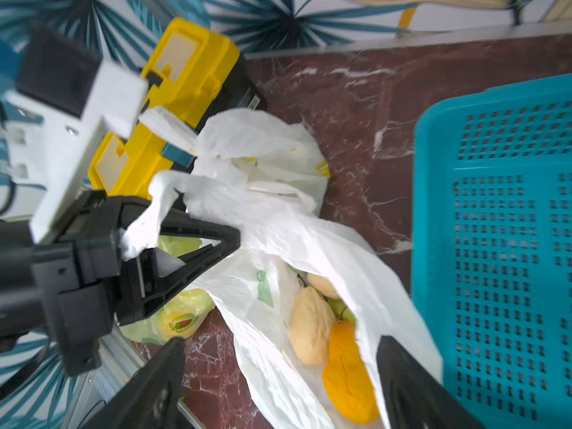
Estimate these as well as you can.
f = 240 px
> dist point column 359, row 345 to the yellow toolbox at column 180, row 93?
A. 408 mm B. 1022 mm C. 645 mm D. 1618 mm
A
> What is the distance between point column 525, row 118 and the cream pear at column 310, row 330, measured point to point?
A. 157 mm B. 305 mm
B
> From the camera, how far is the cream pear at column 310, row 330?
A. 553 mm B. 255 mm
B
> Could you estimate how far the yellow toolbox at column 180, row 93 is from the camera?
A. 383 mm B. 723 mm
A
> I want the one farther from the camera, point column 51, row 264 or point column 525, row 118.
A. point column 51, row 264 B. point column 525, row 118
B
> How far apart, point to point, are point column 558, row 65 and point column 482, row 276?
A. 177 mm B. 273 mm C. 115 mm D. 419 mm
B
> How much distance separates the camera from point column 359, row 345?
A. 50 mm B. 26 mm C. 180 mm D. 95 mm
C
